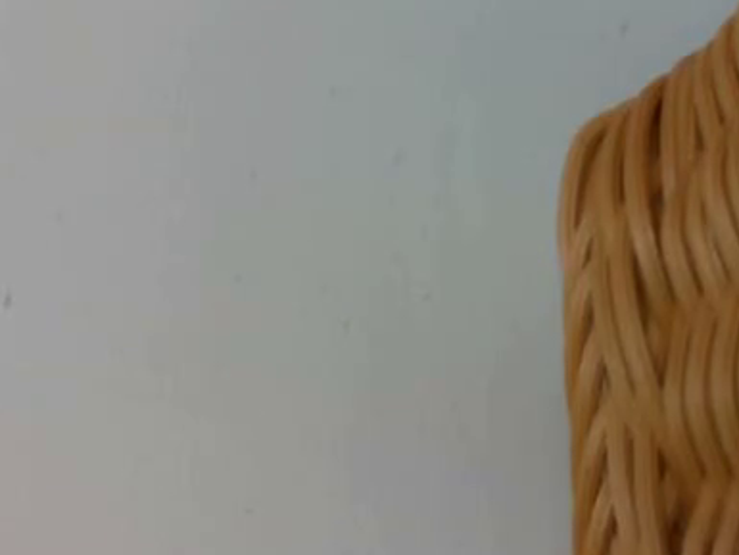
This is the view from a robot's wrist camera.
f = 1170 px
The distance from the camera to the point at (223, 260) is 19.5 centimetres.
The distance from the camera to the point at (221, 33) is 20.1 centimetres.
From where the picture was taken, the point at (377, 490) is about 20.0 centimetres away.
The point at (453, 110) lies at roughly 21.9 centimetres from the camera.
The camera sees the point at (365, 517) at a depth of 19.9 centimetres.
